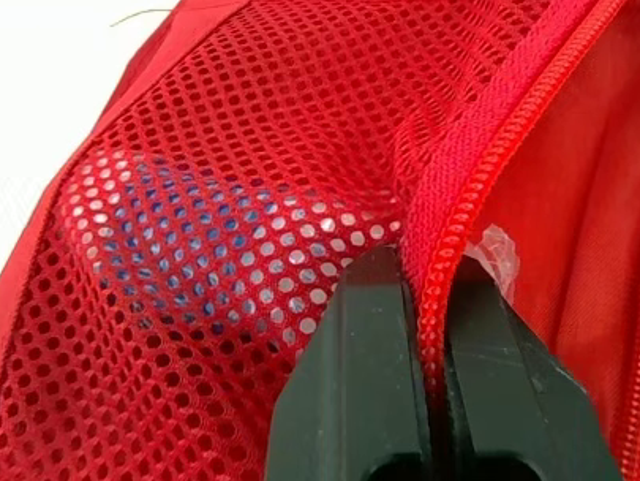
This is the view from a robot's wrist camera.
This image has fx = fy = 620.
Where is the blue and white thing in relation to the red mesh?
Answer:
It is behind the red mesh, showing through the holes.
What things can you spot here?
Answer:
I can see a red mesh bag or pouch with a zipper, a blue and white item behind the mesh, a bit of clear crinkly material, dark gripper fingers and a white surface.
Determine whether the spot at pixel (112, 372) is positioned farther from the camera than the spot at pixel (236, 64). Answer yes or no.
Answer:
No.
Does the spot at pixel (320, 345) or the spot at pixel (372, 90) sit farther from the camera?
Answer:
spot at pixel (372, 90)
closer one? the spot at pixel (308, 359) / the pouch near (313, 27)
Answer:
spot at pixel (308, 359)
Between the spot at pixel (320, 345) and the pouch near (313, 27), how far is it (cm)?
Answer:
9.1
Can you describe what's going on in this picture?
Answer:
Two dark gripper fingers are on either side of the zippered edge of a red fabric item with mesh. Something blue and white shows through the mesh, and a bit of clear, crinkled material peeks out near the gripper. A plain white surface is visible in the upper left corner.
